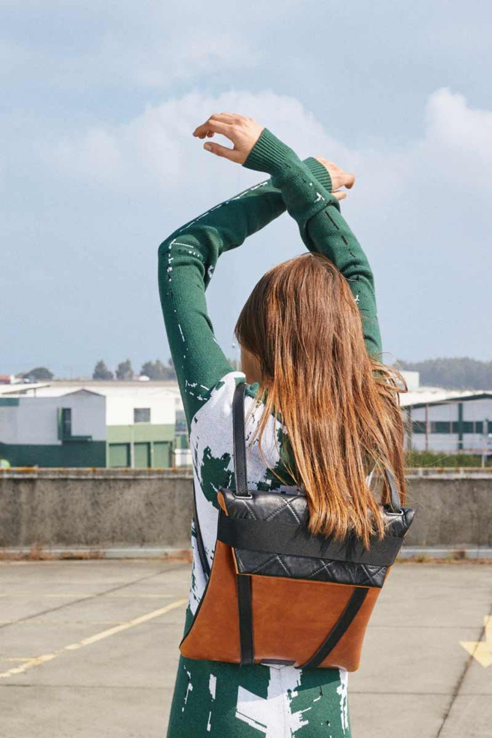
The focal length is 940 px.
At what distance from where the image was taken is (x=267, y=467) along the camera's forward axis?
168 cm

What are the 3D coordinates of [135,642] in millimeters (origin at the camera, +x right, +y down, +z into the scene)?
(-883, 2188, 7523)

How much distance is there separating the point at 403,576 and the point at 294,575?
9.95 m

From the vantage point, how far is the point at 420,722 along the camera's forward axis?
18.1 feet

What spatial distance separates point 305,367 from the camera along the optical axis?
5.58ft

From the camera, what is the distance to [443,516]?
12.5 m

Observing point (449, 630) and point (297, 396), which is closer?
point (297, 396)

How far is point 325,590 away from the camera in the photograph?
166 centimetres

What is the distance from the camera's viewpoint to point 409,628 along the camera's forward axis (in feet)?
26.5

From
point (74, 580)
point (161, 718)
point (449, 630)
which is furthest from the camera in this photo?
point (74, 580)

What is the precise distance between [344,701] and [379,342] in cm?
73

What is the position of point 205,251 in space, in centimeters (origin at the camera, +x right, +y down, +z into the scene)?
(-8, -24, 192)

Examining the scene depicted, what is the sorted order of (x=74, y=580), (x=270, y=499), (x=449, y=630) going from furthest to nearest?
(x=74, y=580) → (x=449, y=630) → (x=270, y=499)

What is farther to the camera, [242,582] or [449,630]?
[449,630]

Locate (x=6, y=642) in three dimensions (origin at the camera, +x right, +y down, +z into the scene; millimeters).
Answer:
(-1928, 2200, 7566)

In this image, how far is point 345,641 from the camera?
172 cm

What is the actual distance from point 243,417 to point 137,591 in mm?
8855

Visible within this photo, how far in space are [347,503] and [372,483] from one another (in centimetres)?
17

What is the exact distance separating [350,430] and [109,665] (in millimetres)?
5620

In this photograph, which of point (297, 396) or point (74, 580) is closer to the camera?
point (297, 396)

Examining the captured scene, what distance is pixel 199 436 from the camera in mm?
1709

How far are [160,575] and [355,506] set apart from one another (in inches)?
396

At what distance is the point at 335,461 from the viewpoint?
5.40ft
